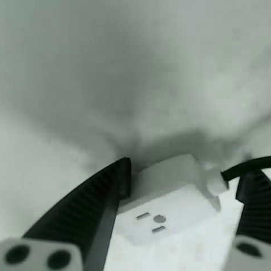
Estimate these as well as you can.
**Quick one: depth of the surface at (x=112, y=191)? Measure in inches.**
I'd estimate 4 inches.

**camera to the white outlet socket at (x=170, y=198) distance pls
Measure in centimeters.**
That's 12 centimeters.

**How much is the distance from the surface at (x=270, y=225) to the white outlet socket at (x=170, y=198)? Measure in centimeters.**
Just about 4 centimeters.

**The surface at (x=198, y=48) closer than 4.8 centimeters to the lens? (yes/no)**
No.

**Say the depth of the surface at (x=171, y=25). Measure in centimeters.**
Maybe 9 centimeters.

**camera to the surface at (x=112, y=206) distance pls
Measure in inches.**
Estimated at 4 inches.

